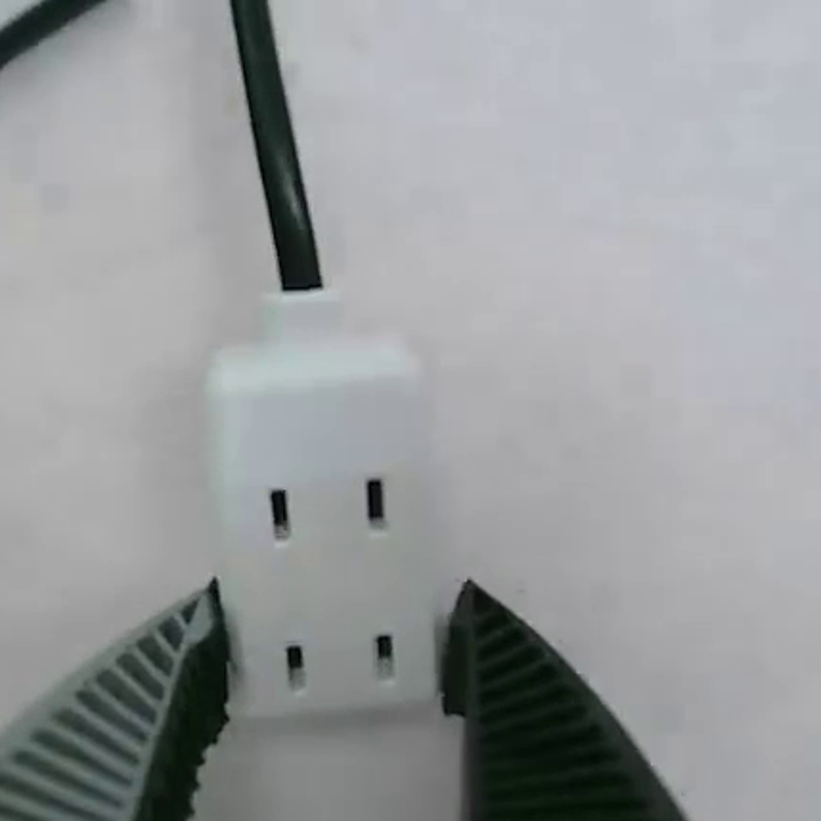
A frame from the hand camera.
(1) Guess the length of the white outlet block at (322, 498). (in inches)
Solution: About 2.2in.
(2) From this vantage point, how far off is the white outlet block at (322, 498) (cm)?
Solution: About 11.2cm.
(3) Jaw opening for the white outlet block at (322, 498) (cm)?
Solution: About 2.7cm.
